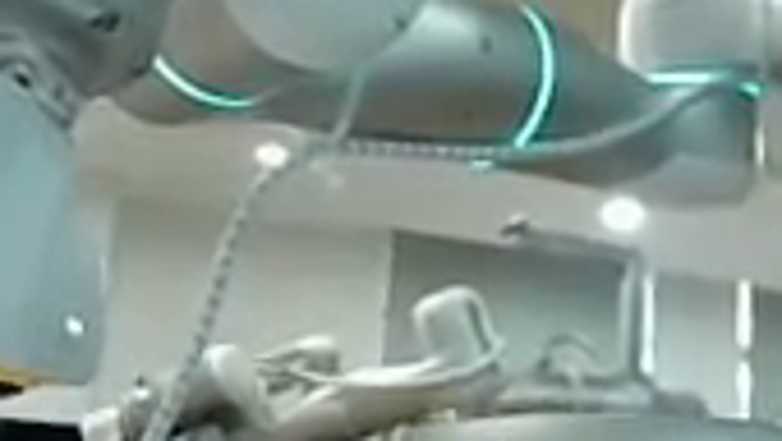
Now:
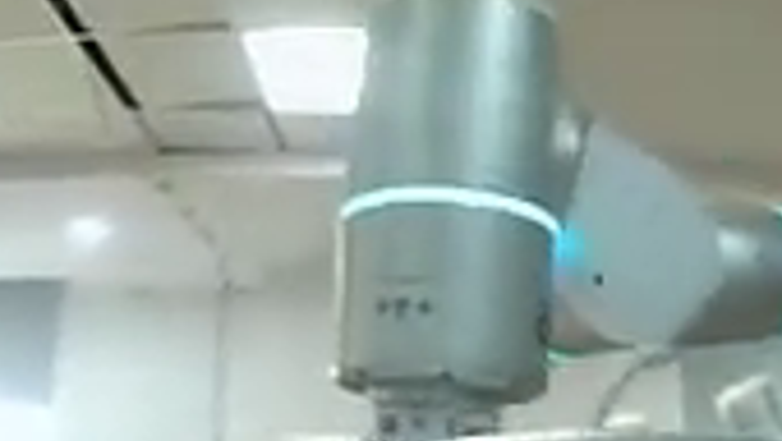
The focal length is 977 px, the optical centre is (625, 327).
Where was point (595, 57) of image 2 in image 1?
out of view
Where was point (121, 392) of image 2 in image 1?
out of view
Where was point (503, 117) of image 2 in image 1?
out of view
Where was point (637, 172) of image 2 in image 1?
out of view
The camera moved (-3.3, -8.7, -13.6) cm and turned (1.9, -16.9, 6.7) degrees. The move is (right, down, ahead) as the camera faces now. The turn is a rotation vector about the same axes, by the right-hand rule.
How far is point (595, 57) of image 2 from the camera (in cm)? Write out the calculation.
Same point in image 1: out of view, so can't triangulate
Depth: about 329.8 cm
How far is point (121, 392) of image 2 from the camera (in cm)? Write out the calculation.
Same point in image 1: out of view, so can't triangulate
Depth: about 455.1 cm
